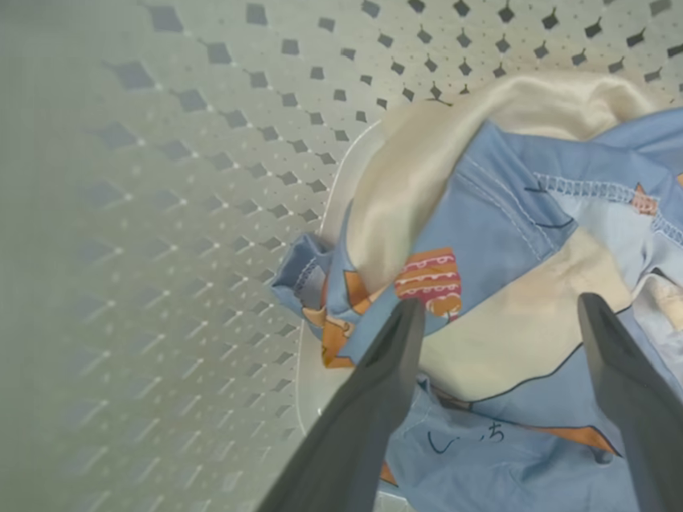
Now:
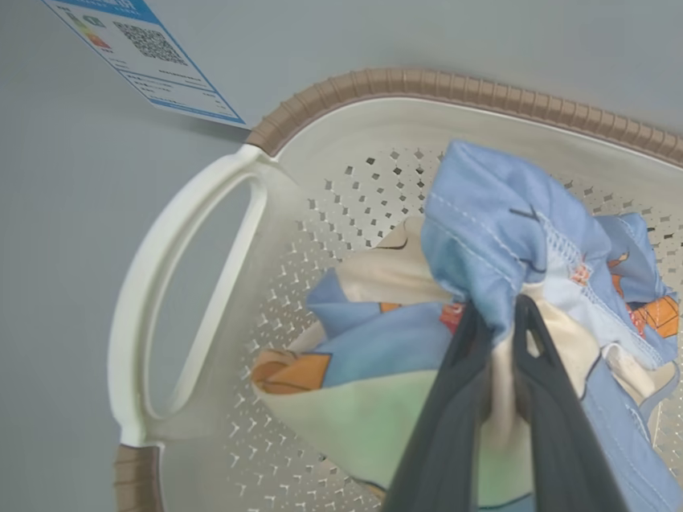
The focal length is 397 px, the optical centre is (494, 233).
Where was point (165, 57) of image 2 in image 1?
out of view
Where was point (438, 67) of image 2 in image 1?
out of view
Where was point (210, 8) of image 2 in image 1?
out of view
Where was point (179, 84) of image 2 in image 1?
out of view
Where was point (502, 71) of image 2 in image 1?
out of view
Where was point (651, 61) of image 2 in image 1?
out of view
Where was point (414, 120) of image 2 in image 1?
out of view
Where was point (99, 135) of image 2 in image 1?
out of view
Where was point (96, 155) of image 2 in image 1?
out of view
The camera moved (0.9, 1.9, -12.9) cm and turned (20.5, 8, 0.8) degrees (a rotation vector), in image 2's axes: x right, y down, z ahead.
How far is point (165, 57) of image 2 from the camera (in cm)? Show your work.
In image 1: out of view, so can't triangulate
Depth ~ 18.6 cm
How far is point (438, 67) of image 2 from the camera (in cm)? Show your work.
In image 1: out of view, so can't triangulate
Depth ~ 16.6 cm
